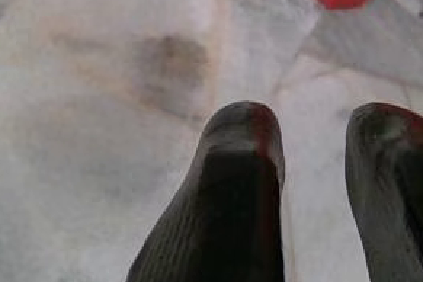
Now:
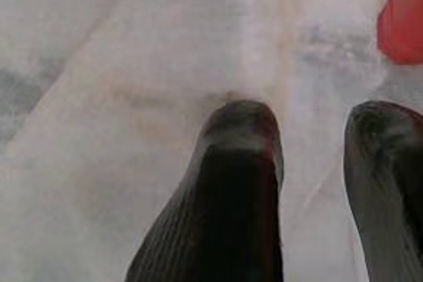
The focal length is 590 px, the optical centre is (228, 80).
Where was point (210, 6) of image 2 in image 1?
out of view
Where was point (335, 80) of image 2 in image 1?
[269, 24]
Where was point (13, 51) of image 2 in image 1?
out of view
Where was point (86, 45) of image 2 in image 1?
out of view
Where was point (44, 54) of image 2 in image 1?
out of view
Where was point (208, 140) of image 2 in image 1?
on the gripper
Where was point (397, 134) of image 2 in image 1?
on the gripper
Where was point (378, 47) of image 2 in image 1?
out of view
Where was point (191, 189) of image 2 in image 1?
on the gripper
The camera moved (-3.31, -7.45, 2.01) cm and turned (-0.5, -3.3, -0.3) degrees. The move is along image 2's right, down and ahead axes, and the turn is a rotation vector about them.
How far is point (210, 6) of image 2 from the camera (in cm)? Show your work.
Same point in image 1: out of view, so can't triangulate
Estimated depth: about 71.6 cm
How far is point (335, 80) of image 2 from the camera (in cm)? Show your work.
Same point in image 1: (269, 24)
Lens distortion: small
Corrected for the turn = (269, 24) rotated by (0.5, 3.3, 0.3) degrees = (304, 19)
Parallax in y = 19 - 80 = -61 px
Pixels from centre = 19 - 80 = -61 px
Depth = (focal length * move down - pixels from centre * move ahead) / parallax = (590 * (-7.45) - (-61) * 2.01) / (-61) = (-4395.5 - (-122.61)) / (-61) = -4272.89 / (-61) = 70.0 cm
